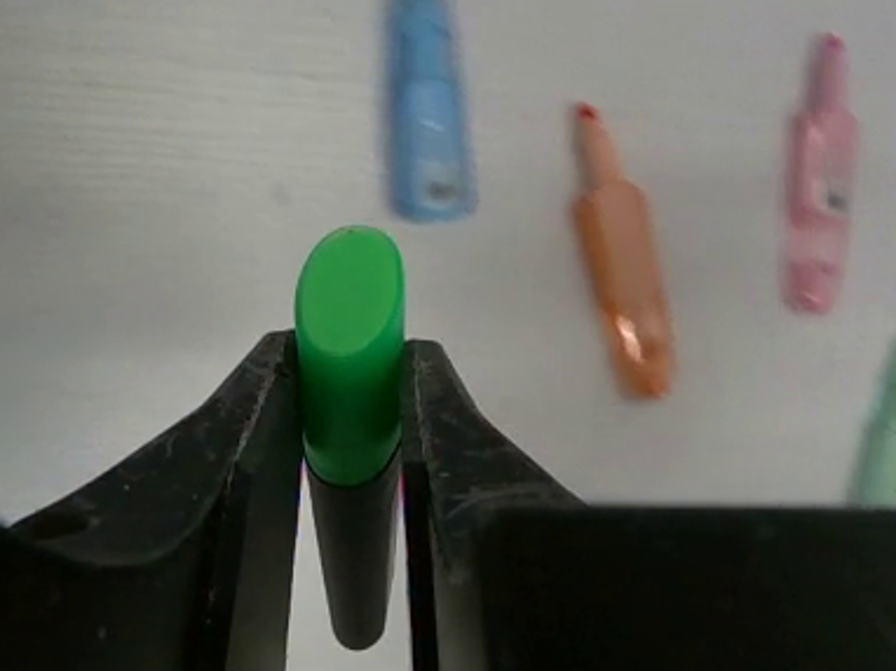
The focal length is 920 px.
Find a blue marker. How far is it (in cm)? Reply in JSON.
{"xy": [435, 188], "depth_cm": 31.7}
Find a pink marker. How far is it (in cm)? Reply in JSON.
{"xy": [824, 130], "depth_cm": 38.0}
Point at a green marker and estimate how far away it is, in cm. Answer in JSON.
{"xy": [350, 287], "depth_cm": 13.2}
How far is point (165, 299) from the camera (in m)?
0.302
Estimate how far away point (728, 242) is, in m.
0.379
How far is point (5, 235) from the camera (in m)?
0.283
